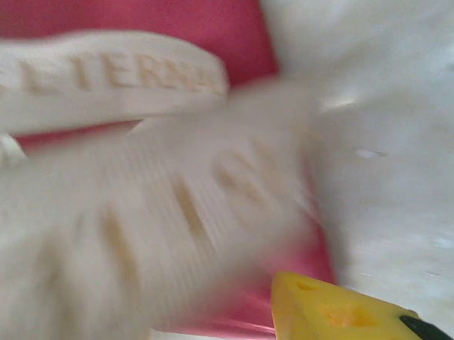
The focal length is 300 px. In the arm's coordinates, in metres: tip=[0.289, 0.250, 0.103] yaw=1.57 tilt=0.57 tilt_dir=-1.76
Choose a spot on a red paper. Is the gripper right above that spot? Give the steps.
Red paper: at (220, 19)
Where the gripper would land: (299, 186)
Gap right in the image: about -0.046 m
Gap up in the image: about 0.087 m
Image right, in the arm's axes = (cos(yaw), sin(yaw)) = (cos(1.57), sin(1.57)) = (0.001, 1.000)
Image up, in the arm's axes = (-sin(yaw), cos(yaw)) = (-1.000, 0.001)
Move = gap right * image right + gap up * image up = -0.046 * (0.001, 1.000) + 0.087 * (-1.000, 0.001) = (-0.087, -0.046) m
Target = tip + move = (0.289, 0.250) + (-0.087, -0.046) = (0.202, 0.204) m
Distance to move = sqrt((-0.087)^2 + (-0.046)^2) = 0.098 m
Lined up (within 0.02 m)? 0.098 >= 0.02, so no
